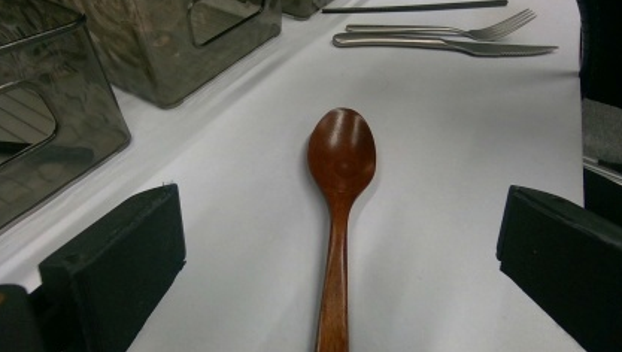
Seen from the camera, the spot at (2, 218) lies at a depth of 6.2 inches.
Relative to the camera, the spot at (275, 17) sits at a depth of 11.5 inches.
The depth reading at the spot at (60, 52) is 5.9 inches.
